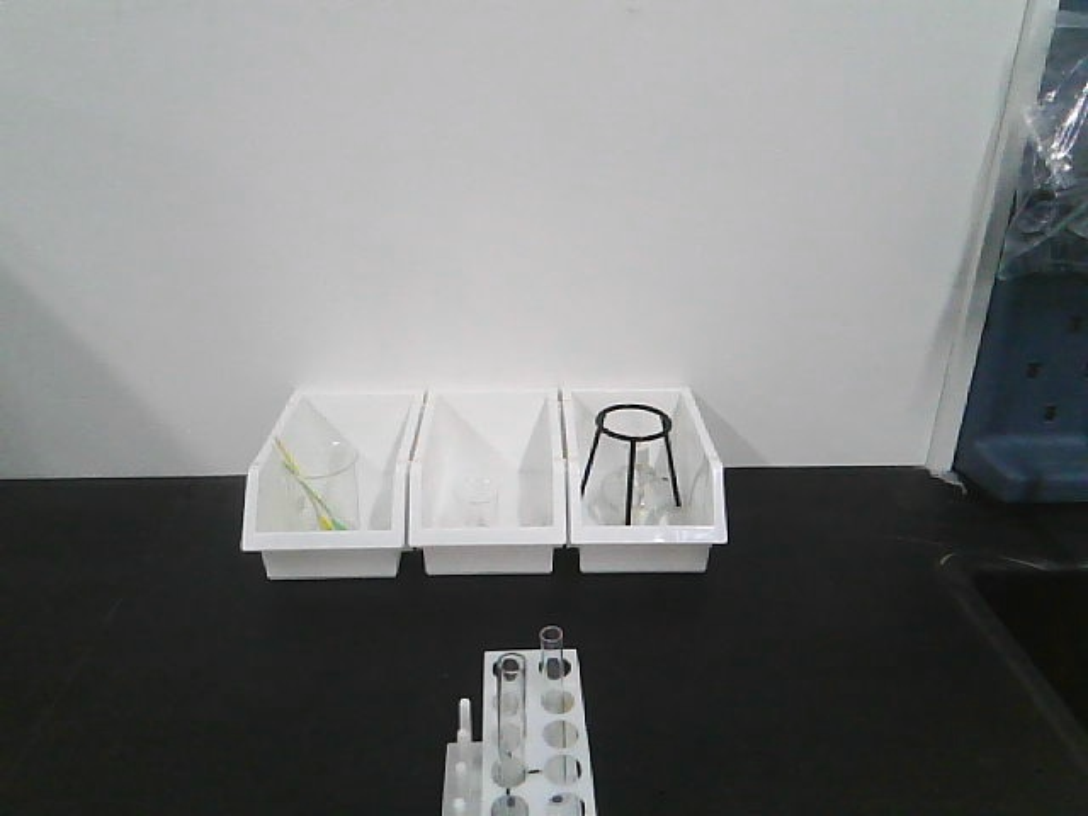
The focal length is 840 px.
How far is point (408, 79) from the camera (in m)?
0.858
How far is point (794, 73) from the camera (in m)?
0.871
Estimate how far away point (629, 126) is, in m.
0.882
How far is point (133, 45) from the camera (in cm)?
83.7
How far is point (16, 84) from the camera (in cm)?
84.0
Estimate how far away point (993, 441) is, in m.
1.004
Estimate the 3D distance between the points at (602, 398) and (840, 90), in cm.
42.0
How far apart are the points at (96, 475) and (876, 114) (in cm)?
99.6
